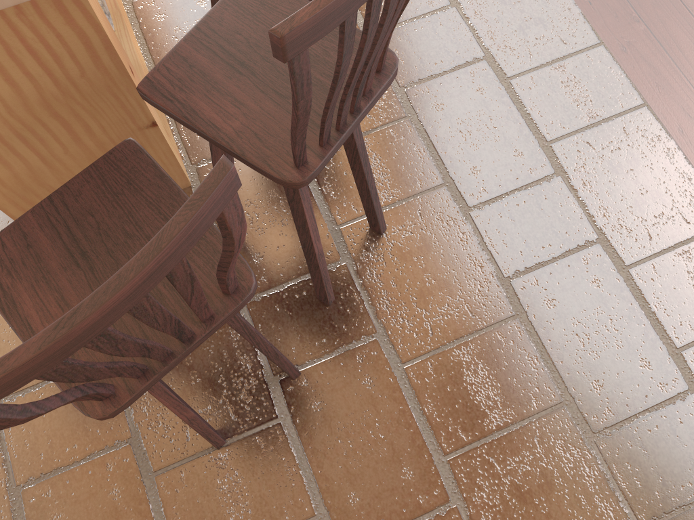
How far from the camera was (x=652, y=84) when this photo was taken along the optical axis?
2.24 m

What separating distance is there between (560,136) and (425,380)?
102 centimetres

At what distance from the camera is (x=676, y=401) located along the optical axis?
6.04 ft

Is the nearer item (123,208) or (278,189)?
(123,208)

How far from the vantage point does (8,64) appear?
4.47 ft

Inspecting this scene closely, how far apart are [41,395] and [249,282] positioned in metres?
1.17

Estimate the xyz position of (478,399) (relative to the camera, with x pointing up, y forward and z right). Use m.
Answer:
(-0.43, 1.85, 0.41)

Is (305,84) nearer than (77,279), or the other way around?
(305,84)

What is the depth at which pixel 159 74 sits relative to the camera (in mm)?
1253

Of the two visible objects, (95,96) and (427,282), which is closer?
(95,96)

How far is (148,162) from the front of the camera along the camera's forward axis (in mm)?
1182

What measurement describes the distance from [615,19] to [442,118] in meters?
0.83

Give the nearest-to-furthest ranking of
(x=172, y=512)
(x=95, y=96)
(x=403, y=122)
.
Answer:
(x=95, y=96), (x=172, y=512), (x=403, y=122)

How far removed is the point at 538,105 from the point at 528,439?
1.19 m

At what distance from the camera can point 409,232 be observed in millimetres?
2048

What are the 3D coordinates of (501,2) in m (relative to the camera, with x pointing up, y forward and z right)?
(1.02, 2.38, 0.61)

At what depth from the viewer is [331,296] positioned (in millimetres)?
1927

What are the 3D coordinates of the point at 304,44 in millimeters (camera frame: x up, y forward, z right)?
(269, 750, -53)

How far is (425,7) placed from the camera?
2.38 m

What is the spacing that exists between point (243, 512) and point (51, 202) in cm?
107

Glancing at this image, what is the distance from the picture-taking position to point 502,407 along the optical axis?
72.6 inches

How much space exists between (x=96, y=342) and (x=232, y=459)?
125cm

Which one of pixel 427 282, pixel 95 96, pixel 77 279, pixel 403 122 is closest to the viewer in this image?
pixel 77 279
